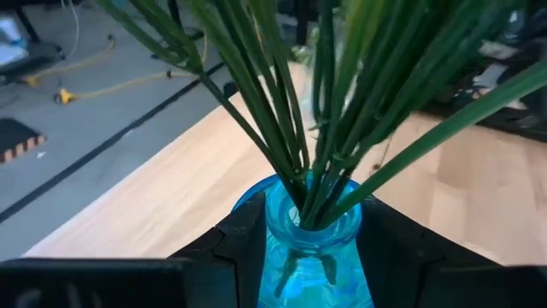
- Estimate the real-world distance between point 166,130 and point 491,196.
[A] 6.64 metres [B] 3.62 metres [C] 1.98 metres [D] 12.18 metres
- C
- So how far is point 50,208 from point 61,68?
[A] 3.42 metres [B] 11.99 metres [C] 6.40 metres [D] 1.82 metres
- D
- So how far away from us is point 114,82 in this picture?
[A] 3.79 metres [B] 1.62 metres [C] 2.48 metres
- C
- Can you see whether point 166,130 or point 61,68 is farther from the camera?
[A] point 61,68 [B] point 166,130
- A
